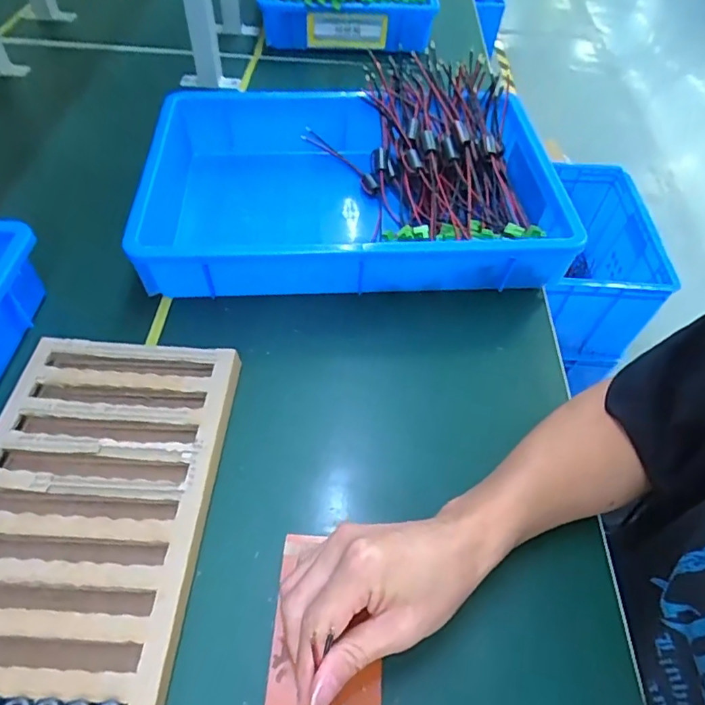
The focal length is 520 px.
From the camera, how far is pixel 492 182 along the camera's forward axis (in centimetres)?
58.6

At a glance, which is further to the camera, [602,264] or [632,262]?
[602,264]

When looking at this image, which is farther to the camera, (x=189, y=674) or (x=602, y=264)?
(x=602, y=264)

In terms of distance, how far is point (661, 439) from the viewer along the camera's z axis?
36.7 cm

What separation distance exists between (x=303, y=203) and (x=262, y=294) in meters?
0.160

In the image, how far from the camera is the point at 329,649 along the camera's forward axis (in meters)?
0.295

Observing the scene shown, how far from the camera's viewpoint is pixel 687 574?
30.0 cm

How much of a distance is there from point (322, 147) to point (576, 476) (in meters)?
0.480

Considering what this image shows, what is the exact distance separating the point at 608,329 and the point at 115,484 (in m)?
0.952

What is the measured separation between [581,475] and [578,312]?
70.3 cm

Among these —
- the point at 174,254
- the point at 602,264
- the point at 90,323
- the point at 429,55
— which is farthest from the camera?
the point at 602,264

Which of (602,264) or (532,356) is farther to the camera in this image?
(602,264)

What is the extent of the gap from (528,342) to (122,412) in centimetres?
39.3

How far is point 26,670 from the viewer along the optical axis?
31.3cm

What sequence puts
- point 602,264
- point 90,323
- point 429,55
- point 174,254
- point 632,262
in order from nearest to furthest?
1. point 174,254
2. point 429,55
3. point 90,323
4. point 632,262
5. point 602,264

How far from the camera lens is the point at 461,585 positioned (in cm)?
31.7

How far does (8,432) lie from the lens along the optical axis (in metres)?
0.405

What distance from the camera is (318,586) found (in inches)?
12.24

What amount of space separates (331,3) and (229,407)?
59.0 cm

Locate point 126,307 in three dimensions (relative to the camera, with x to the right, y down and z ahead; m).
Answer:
(-0.282, -0.056, 0.647)

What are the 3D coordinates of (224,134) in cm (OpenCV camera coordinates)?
(-15.3, -26.1, 62.2)

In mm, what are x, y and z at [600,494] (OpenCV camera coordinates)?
(178, 102, 374)

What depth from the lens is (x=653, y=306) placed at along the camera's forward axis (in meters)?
0.972
